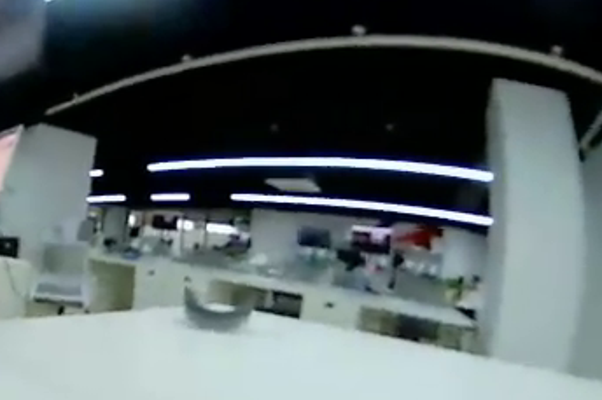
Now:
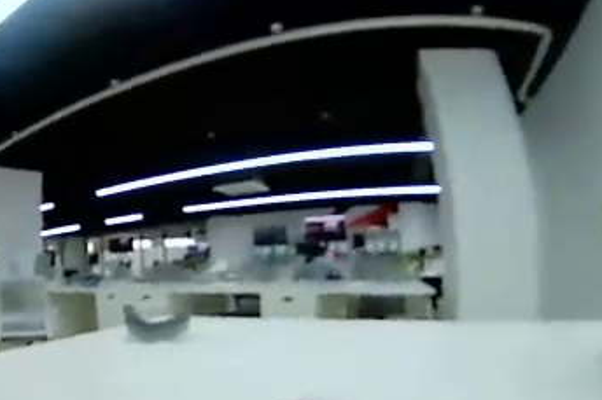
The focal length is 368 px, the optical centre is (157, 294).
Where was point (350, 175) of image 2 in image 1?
[402, 190]
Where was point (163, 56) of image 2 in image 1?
[238, 40]
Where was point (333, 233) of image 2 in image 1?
[378, 246]
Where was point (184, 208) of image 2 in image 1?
[232, 196]
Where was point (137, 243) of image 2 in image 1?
[180, 223]
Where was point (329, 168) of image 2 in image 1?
[385, 180]
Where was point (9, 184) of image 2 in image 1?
[63, 145]
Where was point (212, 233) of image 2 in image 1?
[255, 224]
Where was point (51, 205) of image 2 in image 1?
[101, 172]
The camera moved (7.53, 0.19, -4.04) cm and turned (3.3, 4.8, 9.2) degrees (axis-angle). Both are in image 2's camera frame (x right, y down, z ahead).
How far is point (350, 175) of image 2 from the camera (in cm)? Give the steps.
In image 1: (402, 190)
Lens distortion: too large to triangulate
Depth ≈ 448.6 cm
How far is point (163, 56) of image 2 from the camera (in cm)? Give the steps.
In image 1: (238, 40)
Lens distortion: too large to triangulate
Depth ≈ 268.9 cm
